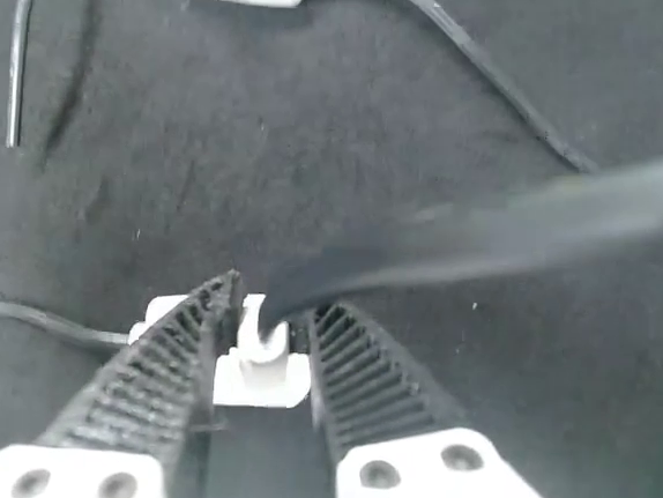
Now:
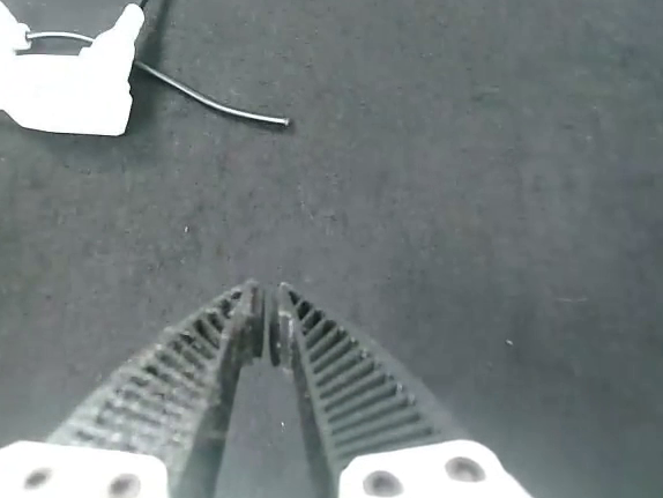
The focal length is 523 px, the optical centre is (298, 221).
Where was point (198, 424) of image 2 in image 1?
on the gripper
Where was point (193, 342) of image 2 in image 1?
on the gripper
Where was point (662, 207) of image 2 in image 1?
out of view
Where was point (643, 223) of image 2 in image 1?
out of view
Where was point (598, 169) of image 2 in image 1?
out of view
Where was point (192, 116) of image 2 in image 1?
[532, 159]
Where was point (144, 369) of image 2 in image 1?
on the gripper
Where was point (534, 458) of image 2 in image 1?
out of view
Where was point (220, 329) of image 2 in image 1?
on the gripper
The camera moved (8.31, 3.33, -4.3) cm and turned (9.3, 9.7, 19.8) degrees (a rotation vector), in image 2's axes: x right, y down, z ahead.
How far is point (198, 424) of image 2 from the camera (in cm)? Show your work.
Match in image 1: it moves with the camera, so can't triangulate
Depth by eye: about 8.5 cm
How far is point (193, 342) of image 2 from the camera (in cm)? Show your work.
Match in image 1: it moves with the camera, so can't triangulate
Depth by eye: about 10.5 cm
